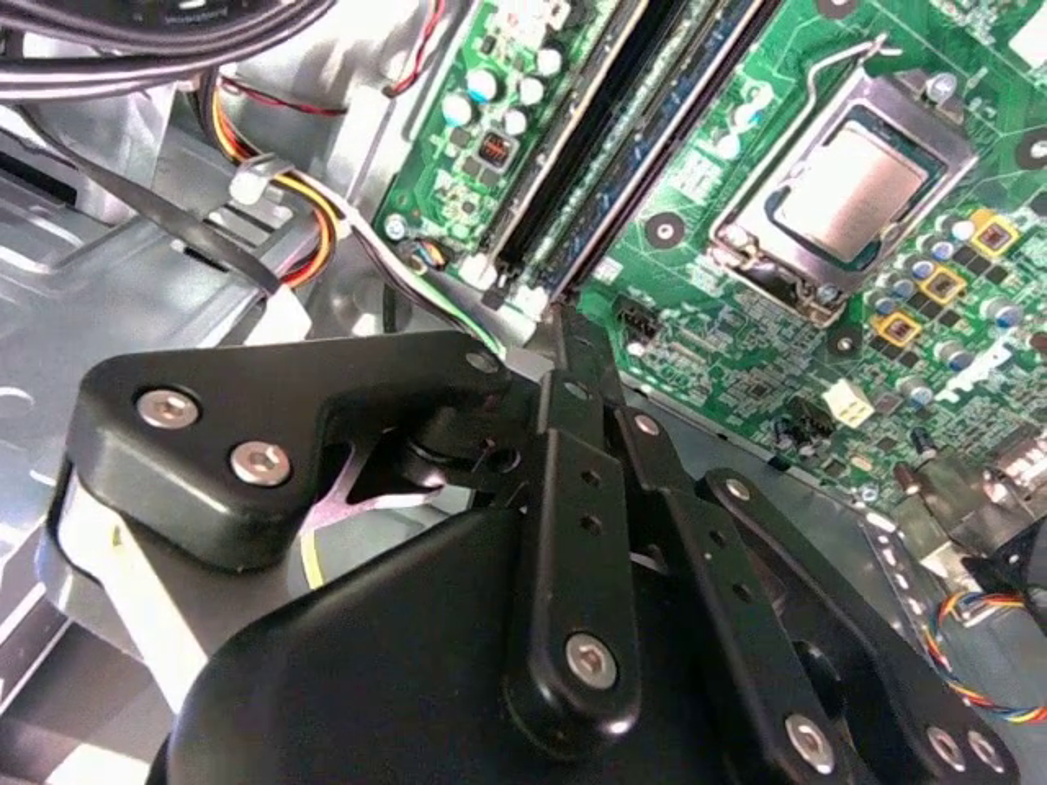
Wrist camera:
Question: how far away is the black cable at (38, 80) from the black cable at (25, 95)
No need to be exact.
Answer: approx. 5mm

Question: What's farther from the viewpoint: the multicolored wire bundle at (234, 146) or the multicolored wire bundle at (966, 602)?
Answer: the multicolored wire bundle at (966, 602)

